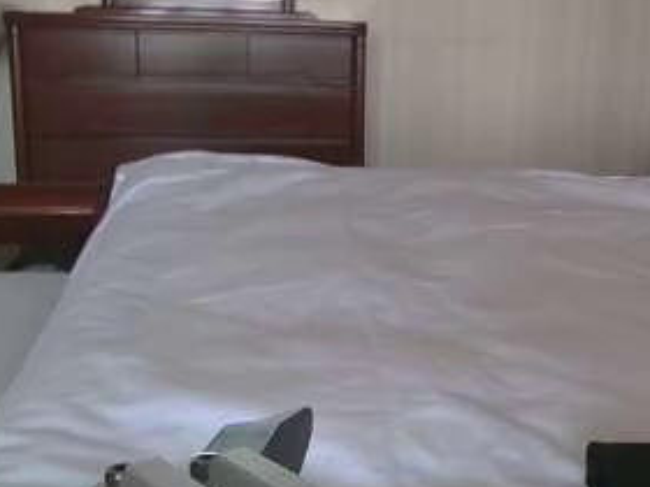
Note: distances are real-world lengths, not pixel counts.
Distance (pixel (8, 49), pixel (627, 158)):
242cm
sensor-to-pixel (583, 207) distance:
142cm
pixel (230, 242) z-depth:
118cm
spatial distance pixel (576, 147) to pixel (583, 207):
247cm
